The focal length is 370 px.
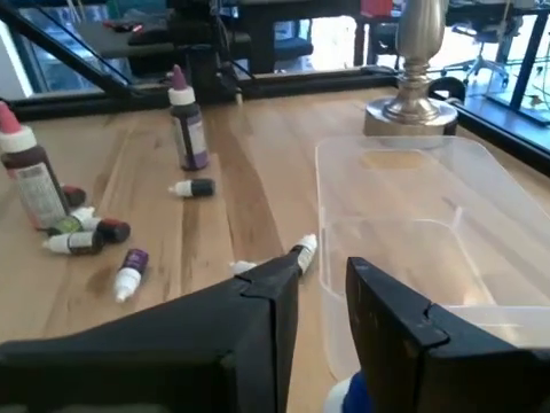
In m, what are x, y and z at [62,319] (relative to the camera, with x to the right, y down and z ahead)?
(-0.151, 0.080, 0.270)

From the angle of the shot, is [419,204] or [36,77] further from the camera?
[36,77]

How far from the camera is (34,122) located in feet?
2.069

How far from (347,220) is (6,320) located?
0.920 feet

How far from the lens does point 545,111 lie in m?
2.930

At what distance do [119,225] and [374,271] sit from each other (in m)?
0.293

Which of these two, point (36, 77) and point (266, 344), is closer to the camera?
point (266, 344)

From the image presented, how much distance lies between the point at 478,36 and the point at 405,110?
11.761ft

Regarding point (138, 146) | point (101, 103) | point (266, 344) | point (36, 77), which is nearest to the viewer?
point (266, 344)

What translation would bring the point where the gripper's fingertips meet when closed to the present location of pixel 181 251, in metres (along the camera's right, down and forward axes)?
(-0.096, 0.020, 0.218)

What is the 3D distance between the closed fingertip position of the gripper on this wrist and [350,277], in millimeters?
11

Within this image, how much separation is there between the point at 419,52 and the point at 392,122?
0.295 feet

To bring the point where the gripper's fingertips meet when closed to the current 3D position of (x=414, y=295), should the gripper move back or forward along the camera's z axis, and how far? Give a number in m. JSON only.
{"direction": "back", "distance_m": 0.031}

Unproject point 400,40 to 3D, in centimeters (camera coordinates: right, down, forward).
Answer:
(15.8, -20.9, 46.2)

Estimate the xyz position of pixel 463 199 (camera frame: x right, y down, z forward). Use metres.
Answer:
(0.188, -0.007, 0.363)

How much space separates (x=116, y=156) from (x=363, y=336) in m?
0.484

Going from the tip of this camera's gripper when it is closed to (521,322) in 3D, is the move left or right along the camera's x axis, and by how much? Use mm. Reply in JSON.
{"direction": "right", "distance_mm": 95}

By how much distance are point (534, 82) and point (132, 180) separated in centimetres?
410.8

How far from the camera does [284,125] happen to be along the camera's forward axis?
0.569 meters

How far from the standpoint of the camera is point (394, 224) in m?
0.343

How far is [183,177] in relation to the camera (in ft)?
1.453

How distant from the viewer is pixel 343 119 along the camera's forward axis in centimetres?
57.9

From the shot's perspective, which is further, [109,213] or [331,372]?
[109,213]

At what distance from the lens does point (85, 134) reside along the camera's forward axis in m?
0.576

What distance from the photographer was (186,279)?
297mm

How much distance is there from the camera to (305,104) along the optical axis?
2.137 ft

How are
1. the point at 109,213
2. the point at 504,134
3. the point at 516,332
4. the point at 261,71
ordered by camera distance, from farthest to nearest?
the point at 261,71, the point at 504,134, the point at 109,213, the point at 516,332
